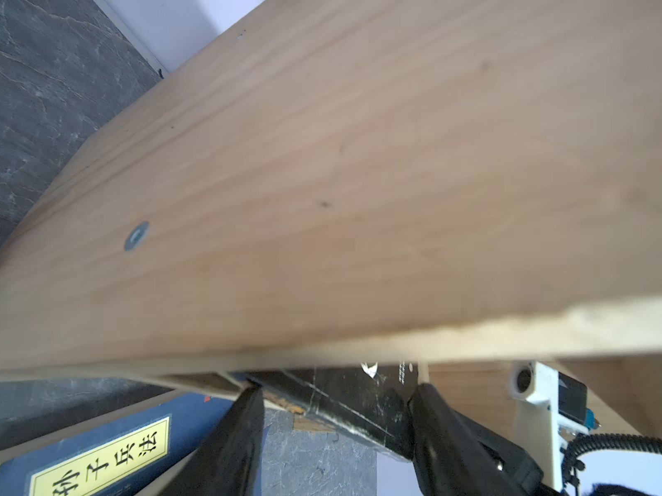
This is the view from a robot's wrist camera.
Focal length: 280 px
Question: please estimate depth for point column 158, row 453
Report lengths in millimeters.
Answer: 251

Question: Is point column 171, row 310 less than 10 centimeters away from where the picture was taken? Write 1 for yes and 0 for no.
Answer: 1

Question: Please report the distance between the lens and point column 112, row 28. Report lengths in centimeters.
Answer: 30.7

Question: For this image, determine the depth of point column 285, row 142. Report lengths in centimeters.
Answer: 7.0

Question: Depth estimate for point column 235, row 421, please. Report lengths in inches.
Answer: 3.0

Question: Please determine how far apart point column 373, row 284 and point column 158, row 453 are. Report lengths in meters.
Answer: 0.315

